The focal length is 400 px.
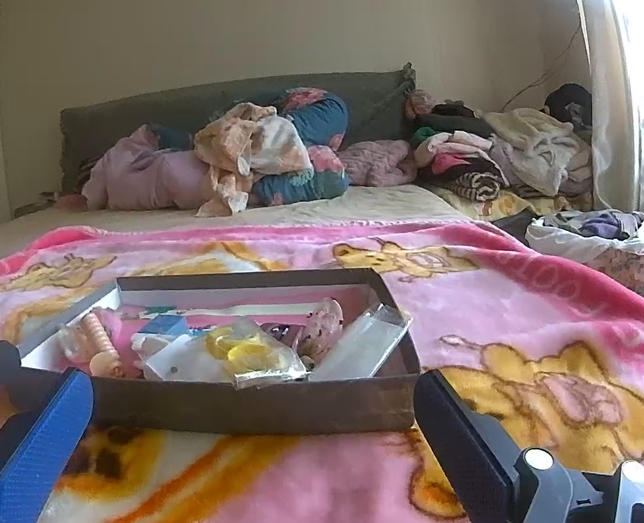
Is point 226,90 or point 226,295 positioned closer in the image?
point 226,295

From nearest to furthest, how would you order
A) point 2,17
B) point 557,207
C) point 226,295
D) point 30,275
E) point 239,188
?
point 226,295, point 30,275, point 239,188, point 557,207, point 2,17

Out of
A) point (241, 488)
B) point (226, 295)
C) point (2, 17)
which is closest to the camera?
point (241, 488)

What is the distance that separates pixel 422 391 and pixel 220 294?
357 millimetres

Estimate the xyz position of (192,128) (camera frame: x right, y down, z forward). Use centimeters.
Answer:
(-69.8, -74.6, 205.5)

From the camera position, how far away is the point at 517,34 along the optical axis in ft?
6.76

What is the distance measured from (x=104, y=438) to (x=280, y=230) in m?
0.63

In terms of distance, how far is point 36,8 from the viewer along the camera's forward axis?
1961 millimetres

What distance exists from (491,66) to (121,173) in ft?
7.18

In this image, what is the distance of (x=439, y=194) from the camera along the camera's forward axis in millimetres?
1615

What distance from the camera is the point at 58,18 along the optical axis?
200.6 cm

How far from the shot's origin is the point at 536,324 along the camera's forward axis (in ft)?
1.17

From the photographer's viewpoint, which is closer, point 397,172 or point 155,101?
point 397,172

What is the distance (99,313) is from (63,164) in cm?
235.9

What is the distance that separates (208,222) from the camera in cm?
108.6

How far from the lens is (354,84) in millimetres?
2072

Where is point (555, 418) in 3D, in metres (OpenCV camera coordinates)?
(0.163, 0.103, 0.223)

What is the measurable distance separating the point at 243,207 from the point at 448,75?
1.68 m

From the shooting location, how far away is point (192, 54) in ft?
7.03

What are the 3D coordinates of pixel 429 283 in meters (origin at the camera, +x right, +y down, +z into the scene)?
(0.136, 0.028, 0.493)

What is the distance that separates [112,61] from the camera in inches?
83.61

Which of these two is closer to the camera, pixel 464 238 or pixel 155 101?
pixel 464 238

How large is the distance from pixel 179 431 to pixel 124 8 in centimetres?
281.0
